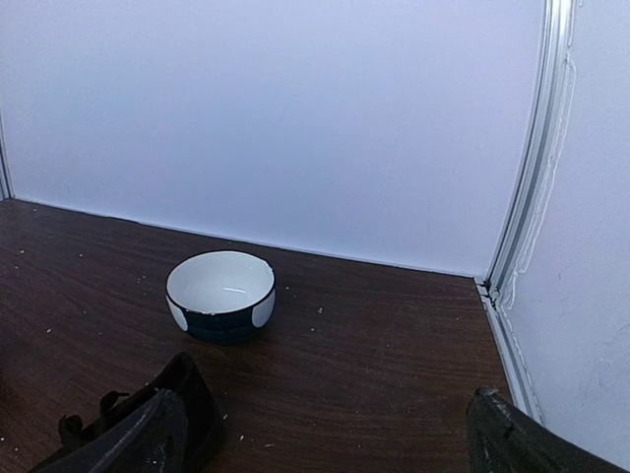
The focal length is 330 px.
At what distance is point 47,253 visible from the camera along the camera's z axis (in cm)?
42.8

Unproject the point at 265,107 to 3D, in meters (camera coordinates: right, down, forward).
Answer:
(-0.081, -0.187, 0.467)

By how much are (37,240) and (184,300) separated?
399 millimetres

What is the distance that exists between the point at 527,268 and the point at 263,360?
1.298 ft

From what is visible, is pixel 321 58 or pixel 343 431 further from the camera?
pixel 321 58

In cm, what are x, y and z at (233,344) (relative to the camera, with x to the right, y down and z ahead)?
(-9.0, 11.4, 32.8)

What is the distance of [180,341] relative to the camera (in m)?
0.322

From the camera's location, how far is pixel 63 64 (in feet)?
1.591

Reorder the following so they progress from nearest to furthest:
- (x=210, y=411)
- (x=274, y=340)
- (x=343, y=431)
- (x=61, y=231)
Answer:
1. (x=210, y=411)
2. (x=343, y=431)
3. (x=274, y=340)
4. (x=61, y=231)

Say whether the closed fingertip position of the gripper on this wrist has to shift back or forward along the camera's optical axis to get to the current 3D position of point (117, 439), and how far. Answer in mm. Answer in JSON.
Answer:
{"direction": "back", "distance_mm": 32}

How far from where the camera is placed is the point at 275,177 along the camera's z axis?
50.8 centimetres

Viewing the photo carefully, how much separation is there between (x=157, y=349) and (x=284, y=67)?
0.401 meters

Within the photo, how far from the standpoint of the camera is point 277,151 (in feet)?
1.611

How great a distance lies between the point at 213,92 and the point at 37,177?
21.73 inches

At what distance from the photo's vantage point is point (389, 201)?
0.492m

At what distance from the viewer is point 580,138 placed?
32.0 cm

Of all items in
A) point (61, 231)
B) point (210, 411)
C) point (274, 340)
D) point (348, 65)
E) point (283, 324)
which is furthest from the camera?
point (61, 231)

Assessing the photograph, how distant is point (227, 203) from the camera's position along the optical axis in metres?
0.541

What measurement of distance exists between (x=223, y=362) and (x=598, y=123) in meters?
0.490

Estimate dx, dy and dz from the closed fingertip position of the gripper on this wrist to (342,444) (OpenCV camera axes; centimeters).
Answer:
(1.6, 11.7, 14.3)

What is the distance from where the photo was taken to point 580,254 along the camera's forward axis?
305 mm

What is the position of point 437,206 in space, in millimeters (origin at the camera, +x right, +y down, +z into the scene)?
(177, -42, 481)

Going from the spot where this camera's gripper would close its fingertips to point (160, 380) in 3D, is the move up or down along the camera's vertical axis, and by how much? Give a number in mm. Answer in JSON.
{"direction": "down", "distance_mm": 48}

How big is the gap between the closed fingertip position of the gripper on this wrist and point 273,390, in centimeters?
21.3

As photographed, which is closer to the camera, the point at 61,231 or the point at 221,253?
the point at 221,253

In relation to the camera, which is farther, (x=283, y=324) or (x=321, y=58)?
(x=321, y=58)

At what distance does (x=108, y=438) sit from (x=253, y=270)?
306mm
